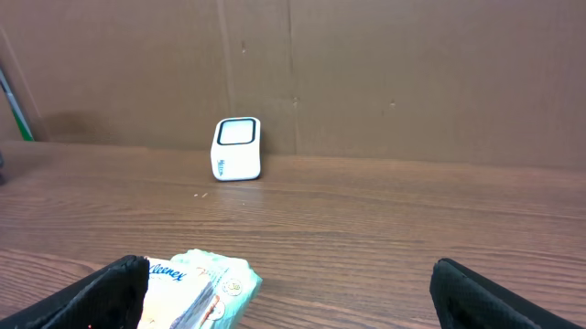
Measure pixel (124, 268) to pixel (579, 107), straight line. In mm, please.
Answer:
Around 672 mm
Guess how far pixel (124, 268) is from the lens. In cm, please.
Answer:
Around 8.4 cm
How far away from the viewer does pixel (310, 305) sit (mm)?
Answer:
Around 301 mm
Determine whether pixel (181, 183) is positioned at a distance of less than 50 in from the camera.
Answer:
Yes
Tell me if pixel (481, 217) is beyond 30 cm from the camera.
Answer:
Yes
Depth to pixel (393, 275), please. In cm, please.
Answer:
Around 33.0 cm
